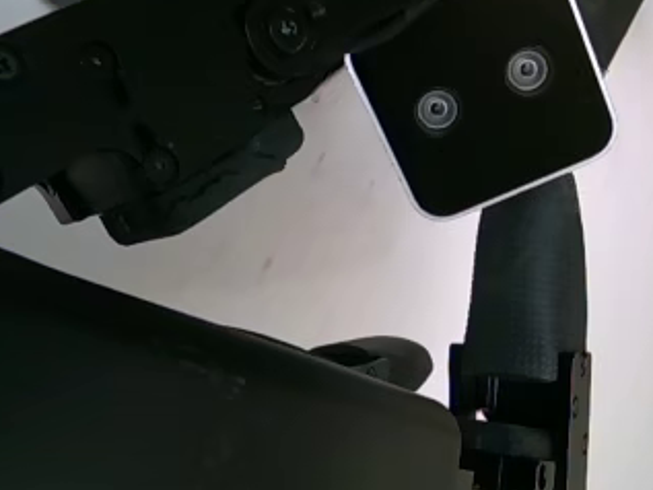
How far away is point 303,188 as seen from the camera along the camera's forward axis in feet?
0.95

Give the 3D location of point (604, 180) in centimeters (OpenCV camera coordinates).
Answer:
(14.7, -3.4, 41.8)

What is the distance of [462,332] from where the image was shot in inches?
14.95

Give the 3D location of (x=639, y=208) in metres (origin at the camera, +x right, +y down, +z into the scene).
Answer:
(0.180, -0.021, 0.453)

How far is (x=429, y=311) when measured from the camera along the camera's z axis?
35.9cm

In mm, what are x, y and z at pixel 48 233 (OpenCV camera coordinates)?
(-77, -3, 234)

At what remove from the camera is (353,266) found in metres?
0.32

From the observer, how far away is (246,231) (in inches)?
10.99

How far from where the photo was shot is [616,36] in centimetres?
34.3

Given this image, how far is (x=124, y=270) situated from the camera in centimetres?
25.3

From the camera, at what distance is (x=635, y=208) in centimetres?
44.9

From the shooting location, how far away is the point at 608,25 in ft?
1.10
